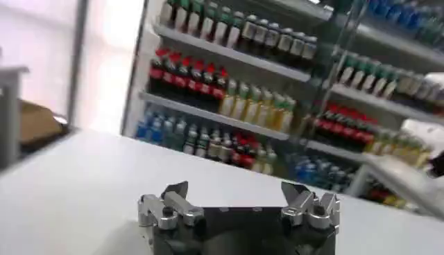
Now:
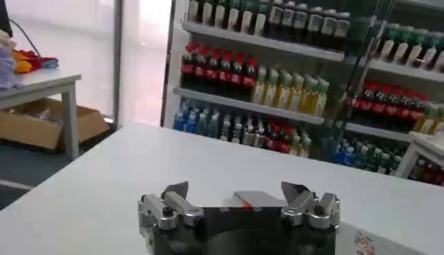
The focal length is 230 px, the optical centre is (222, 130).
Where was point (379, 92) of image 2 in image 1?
[337, 114]
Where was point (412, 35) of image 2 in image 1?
[367, 65]
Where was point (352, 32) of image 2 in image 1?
[317, 56]
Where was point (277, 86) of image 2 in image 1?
[246, 100]
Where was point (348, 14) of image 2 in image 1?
[315, 39]
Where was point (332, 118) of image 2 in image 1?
[296, 135]
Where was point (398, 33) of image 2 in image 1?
[356, 62]
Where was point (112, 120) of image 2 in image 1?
[65, 120]
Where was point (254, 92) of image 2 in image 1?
[223, 104]
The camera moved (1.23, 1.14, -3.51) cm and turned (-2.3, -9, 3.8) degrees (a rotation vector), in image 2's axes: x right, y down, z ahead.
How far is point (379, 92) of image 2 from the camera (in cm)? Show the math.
Match in image 1: (337, 114)
Lens distortion: small
Without the rotation = (337, 114) rotated by (2.3, 9, -3.8) degrees = (385, 93)
Parallax in x = 385 - 379 = 6 px, too small to triangulate
Estimated depth ≈ 129.1 cm
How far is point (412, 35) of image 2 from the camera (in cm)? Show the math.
Match in image 1: (367, 65)
Lens distortion: small
Without the rotation = (367, 65) rotated by (2.3, 9, -3.8) degrees = (420, 34)
Parallax in x = 420 - 412 = 8 px, too small to triangulate
Estimated depth ≈ 119.9 cm
